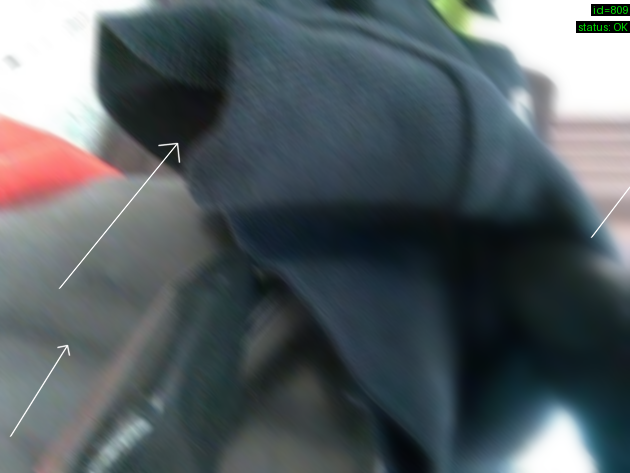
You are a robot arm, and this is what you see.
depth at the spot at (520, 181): 8.4 cm
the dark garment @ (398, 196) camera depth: 8.3 cm
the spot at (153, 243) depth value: 12.8 cm
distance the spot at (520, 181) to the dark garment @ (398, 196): 2.5 cm
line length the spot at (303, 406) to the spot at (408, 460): 2.5 cm
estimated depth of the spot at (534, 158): 8.3 cm
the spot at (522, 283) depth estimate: 8.8 cm
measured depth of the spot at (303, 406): 9.6 cm
